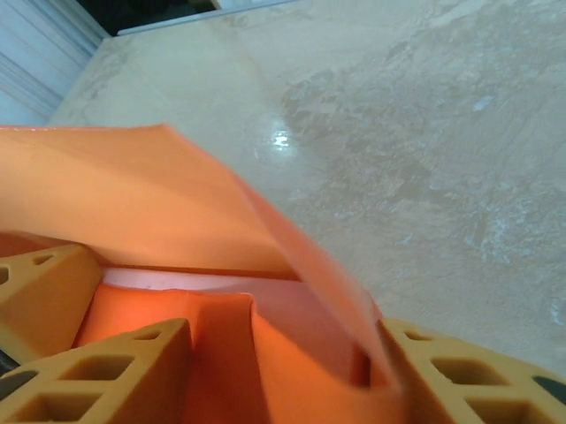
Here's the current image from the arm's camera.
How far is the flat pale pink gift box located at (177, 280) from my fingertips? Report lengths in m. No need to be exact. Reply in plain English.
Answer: Straight-line range from the fingertips to the flat pale pink gift box located at (177, 280): 0.04 m.
